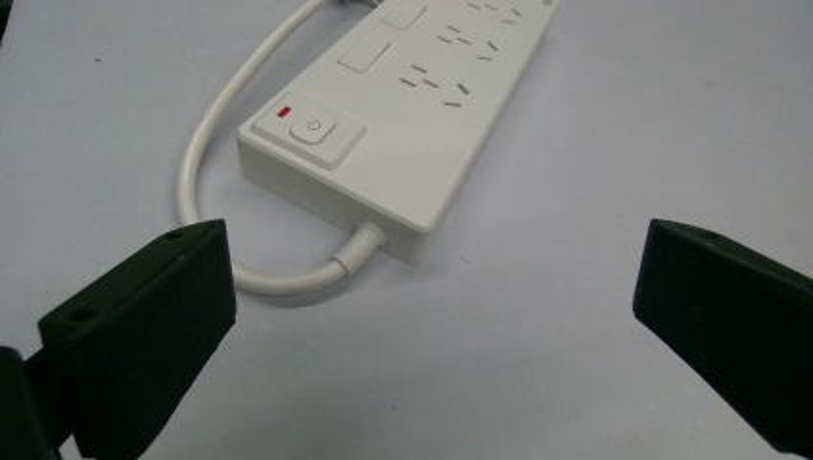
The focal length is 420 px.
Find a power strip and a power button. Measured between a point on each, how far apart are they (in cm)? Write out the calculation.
Power strip: at (359, 144), depth ≈ 16.8 cm
Power button: at (315, 123), depth ≈ 16.7 cm
Difference across the image ≈ 1.9 cm
Depth difference = 16.8 - 16.7 = 0.1 cm
Distance = √(difference across the image² + depth difference²) = √(1.9² + 0.1²) = 1.9 cm
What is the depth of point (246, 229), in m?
0.167
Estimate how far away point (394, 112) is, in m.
0.182
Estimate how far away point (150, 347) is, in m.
0.064
